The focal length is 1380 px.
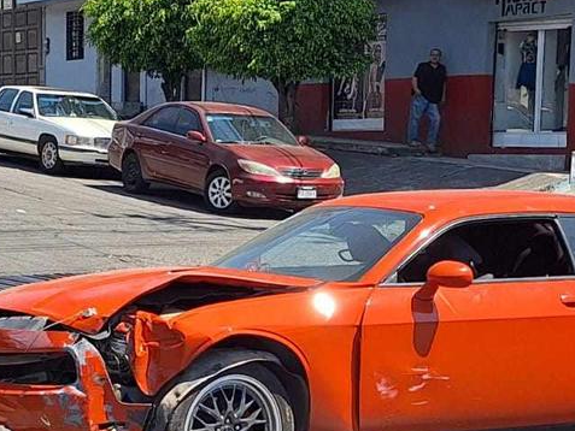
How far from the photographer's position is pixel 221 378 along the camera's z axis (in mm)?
6424

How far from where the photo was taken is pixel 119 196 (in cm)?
2264

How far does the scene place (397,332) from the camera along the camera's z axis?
6.79 metres

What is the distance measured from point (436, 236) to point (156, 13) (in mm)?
22347

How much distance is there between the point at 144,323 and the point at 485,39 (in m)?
20.6

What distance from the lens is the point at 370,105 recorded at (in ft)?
96.2

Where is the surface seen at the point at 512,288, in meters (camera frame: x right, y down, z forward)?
(1.16, 0.38, 7.21)

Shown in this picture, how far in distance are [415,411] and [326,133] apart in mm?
23563

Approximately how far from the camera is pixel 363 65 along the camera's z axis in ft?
87.5

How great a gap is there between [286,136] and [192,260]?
6.72m

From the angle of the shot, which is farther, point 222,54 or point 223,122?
point 222,54

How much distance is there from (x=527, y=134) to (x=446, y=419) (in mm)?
19175

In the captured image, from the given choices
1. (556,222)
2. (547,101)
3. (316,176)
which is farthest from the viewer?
(547,101)

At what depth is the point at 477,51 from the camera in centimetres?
2633

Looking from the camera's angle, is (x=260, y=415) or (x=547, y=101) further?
(x=547, y=101)

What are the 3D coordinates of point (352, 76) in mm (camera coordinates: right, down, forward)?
(1240, -2666, 26892)

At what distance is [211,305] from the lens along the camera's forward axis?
21.5 feet

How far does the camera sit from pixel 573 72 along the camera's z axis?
964 inches

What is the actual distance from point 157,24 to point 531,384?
2254cm

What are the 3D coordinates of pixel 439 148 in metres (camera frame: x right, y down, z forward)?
(2.92, -1.28, 27.03)

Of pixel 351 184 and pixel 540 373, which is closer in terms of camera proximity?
pixel 540 373

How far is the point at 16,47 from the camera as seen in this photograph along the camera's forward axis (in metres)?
41.9

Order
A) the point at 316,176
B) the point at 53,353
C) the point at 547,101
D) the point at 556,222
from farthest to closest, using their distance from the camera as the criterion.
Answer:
1. the point at 547,101
2. the point at 316,176
3. the point at 556,222
4. the point at 53,353
